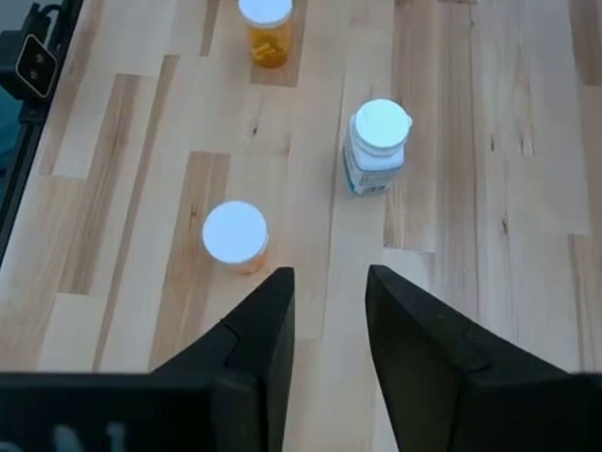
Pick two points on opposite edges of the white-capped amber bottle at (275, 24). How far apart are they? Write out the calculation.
Physical span ≈ 3.7 cm
Opposite edges: (248, 24), (291, 24)
Span in the image = 291 − 248 = 43 px
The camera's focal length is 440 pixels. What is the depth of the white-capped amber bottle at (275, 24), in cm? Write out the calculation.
Depth = focal length × physical span / span in the image = 440 × 3.7 / 43 = 37.9 cm
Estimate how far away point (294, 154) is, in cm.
39.8
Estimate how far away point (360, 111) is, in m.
0.315
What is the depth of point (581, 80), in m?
0.416
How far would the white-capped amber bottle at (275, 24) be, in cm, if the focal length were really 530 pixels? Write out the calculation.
Depth = focal length × physical span / span in the image = 530 × 3.7 / 43 = 45.6 cm
